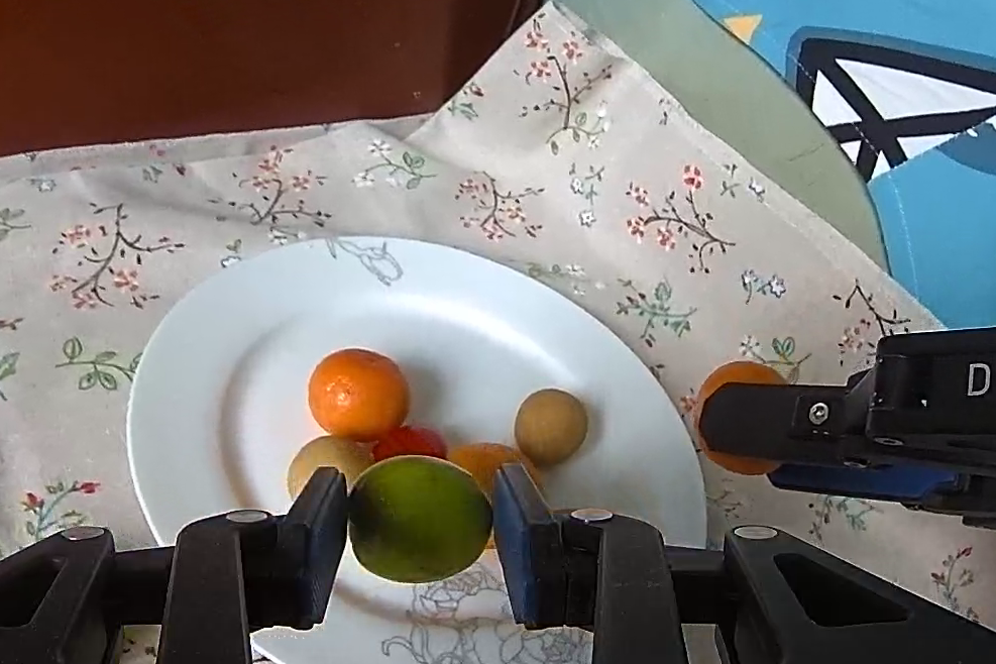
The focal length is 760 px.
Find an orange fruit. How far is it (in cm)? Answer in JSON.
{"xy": [359, 396], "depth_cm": 23.7}
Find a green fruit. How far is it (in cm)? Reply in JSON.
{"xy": [421, 519], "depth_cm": 14.2}
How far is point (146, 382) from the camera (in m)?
0.234
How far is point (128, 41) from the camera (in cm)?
30.2
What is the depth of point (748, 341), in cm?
33.1
